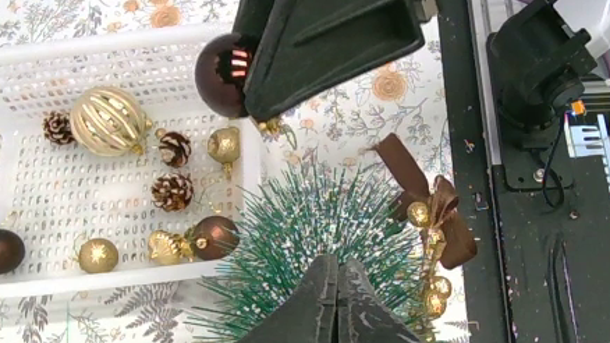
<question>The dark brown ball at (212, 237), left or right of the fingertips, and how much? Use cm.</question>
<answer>left 12.8</answer>
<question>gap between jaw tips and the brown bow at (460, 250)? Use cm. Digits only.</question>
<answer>18.9</answer>
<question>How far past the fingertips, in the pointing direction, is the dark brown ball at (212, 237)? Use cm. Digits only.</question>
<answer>23.4</answer>
